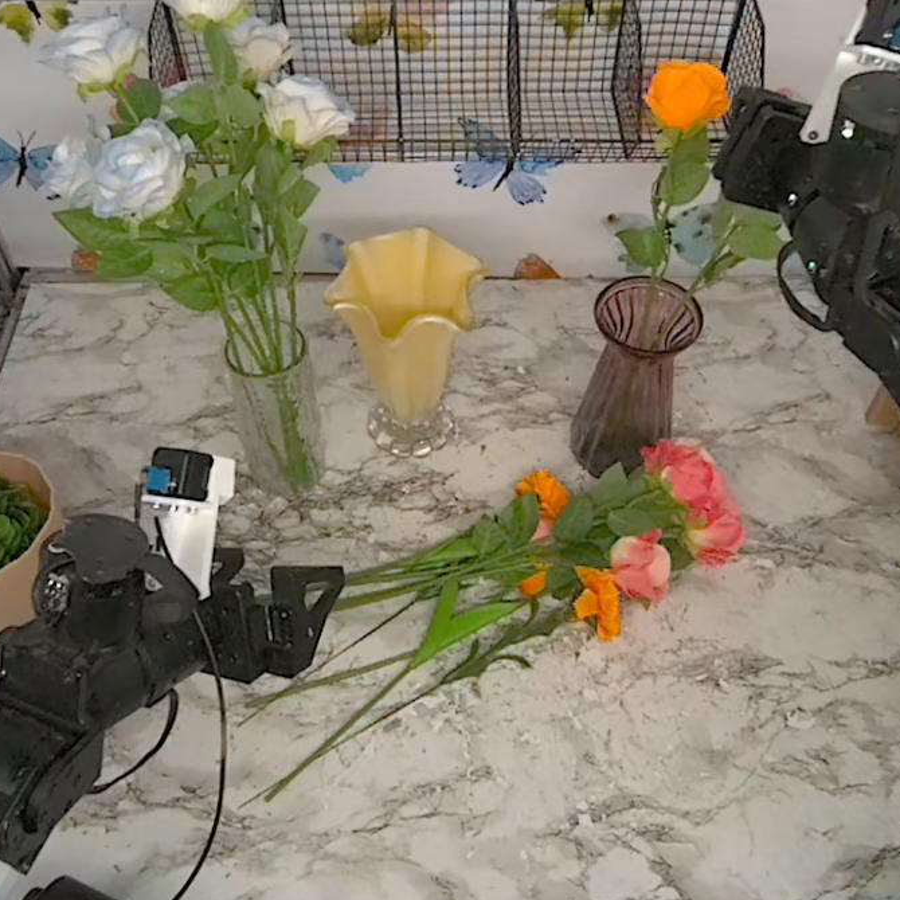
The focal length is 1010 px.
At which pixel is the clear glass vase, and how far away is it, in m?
(266, 360), 0.946 m
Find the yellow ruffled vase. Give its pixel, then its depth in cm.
(407, 294), 98.9 cm
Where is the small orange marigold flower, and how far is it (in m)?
(550, 489), 0.999 m
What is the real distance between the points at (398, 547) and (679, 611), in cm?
27.6
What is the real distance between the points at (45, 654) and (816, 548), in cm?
74.8
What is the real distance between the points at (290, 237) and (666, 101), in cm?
34.3
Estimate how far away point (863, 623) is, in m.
0.954
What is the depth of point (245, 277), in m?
0.897
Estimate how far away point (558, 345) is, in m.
1.170
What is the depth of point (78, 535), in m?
0.553
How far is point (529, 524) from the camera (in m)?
0.970
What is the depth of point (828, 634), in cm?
94.4
